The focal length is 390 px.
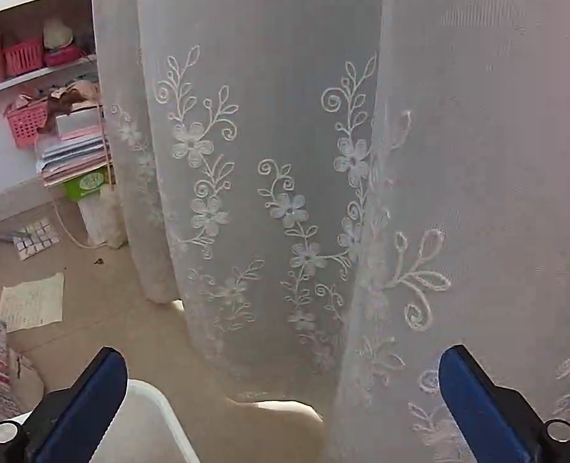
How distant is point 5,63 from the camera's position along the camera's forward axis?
0.752 m

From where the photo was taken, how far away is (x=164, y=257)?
665 mm

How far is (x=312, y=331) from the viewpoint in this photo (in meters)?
0.441

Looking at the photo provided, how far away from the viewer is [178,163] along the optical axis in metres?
0.347

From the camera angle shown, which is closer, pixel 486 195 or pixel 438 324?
pixel 486 195

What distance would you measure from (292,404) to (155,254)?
1.150ft

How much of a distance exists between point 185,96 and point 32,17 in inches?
34.23

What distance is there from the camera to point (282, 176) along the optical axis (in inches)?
13.24

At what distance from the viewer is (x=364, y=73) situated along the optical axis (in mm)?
263

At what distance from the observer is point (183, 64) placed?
29.5cm

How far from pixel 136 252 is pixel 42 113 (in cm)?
53.5

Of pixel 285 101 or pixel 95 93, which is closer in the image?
pixel 285 101

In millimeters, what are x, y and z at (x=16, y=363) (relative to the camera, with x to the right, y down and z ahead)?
(-462, 221, 518)

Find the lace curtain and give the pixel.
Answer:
(473,149)

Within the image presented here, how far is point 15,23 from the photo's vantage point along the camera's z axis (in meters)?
0.733

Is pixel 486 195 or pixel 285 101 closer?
pixel 486 195

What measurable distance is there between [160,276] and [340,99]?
52.8 centimetres

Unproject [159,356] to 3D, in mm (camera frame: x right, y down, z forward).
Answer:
(-225, 221, 640)
